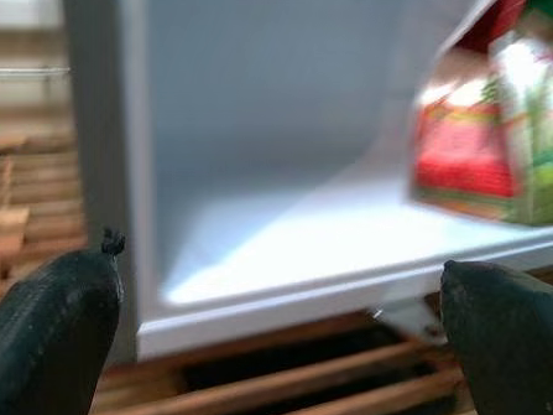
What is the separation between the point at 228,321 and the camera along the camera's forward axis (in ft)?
0.965

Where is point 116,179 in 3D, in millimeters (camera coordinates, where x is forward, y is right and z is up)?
(228, -74, 13)

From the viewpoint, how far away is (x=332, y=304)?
1.074 ft

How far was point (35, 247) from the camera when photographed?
1.252ft

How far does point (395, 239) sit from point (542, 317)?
314mm

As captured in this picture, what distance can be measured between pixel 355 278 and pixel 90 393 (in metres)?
0.270

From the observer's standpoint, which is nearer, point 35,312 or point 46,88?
point 35,312

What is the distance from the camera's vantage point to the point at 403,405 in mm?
304

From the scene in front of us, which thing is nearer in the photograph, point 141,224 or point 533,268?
point 141,224

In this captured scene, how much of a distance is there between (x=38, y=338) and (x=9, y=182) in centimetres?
48.9

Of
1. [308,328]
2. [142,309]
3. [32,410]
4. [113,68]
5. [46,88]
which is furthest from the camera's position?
[46,88]

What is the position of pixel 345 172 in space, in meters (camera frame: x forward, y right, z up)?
(0.482, 0.065, 0.032)

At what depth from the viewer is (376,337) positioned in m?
0.361

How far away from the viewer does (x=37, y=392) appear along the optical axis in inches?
2.40

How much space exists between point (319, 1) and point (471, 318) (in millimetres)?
408

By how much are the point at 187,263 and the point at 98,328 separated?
0.789ft

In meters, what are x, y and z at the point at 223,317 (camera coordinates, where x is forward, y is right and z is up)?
(0.292, -0.032, -0.065)

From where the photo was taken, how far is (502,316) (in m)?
0.082

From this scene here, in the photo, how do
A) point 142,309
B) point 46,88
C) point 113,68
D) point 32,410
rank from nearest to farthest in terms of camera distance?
1. point 32,410
2. point 113,68
3. point 142,309
4. point 46,88

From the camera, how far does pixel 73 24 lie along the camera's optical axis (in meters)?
0.198

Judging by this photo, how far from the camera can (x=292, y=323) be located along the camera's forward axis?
0.319 metres

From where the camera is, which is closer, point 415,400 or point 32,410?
point 32,410
